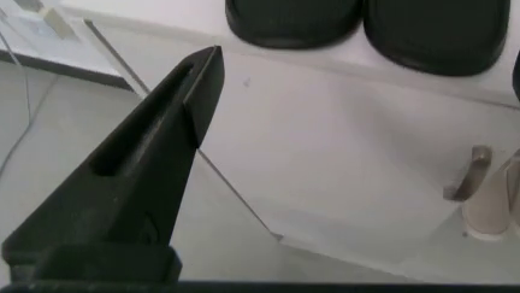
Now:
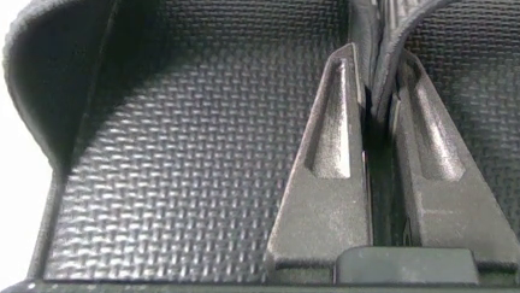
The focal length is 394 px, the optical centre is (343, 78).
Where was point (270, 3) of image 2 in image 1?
out of view
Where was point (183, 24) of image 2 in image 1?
out of view
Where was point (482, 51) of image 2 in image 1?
out of view
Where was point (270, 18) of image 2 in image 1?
out of view
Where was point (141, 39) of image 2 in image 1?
out of view
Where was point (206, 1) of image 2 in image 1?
out of view
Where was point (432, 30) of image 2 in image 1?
out of view
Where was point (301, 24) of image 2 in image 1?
out of view
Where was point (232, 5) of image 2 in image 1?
out of view
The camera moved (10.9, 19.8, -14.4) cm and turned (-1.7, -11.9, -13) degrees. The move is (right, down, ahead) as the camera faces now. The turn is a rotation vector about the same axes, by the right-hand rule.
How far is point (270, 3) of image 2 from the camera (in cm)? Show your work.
In image 1: out of view, so can't triangulate
Depth ≈ 16.4 cm
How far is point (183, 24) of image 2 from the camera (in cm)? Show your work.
In image 1: out of view, so can't triangulate
Depth ≈ 16.0 cm
